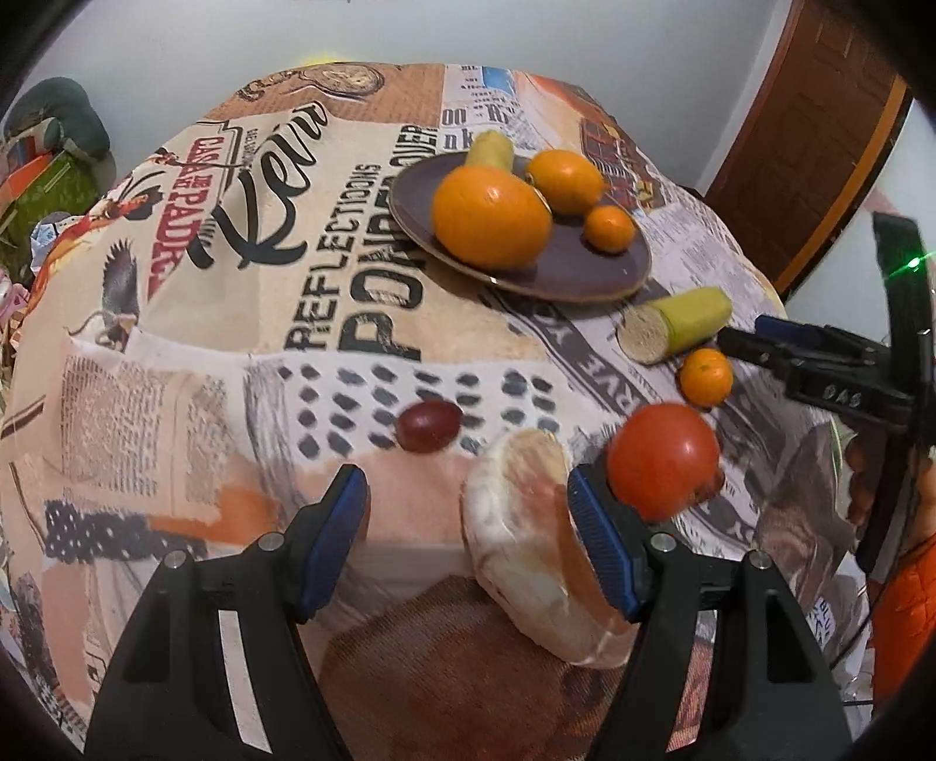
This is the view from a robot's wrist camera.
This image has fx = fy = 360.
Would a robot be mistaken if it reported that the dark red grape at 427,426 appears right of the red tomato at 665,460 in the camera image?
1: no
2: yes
2: yes
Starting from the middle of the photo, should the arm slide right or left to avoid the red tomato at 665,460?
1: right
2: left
2: left
